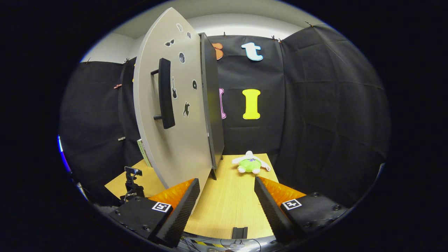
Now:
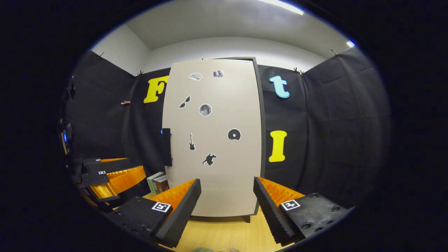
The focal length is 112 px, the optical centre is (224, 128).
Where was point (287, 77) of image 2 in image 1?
[262, 43]
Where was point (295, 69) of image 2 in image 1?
[273, 37]
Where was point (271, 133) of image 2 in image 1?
[243, 91]
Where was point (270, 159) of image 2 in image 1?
[244, 116]
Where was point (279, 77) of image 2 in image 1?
[252, 43]
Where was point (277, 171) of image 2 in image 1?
[253, 130]
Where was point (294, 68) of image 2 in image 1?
[272, 36]
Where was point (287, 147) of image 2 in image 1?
[262, 105]
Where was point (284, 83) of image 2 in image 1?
[257, 48]
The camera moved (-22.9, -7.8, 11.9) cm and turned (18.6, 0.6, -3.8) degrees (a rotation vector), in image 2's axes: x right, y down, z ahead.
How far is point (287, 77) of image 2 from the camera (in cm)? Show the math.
In image 1: (262, 43)
Lens distortion: too large to triangulate
Estimated depth ~ 95.7 cm
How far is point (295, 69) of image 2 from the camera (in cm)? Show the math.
In image 1: (273, 37)
Lens distortion: too large to triangulate
Estimated depth ~ 97.2 cm
